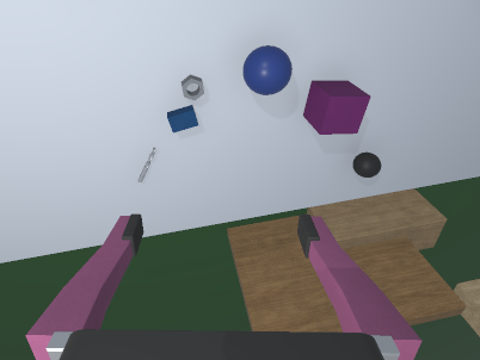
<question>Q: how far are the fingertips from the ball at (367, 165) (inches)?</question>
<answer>Around 14.8 in, I'd say.</answer>
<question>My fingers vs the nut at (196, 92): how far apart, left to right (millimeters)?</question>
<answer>28 mm left, roughly.</answer>
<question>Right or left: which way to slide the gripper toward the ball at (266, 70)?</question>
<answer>Right!</answer>
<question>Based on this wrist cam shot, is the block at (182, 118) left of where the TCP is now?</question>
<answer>yes</answer>
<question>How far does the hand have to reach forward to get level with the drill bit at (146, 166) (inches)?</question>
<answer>The drill bit at (146, 166) is 9.7 in ahead.</answer>
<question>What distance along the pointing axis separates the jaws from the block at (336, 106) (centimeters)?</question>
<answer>That'd be 22.8 cm.</answer>
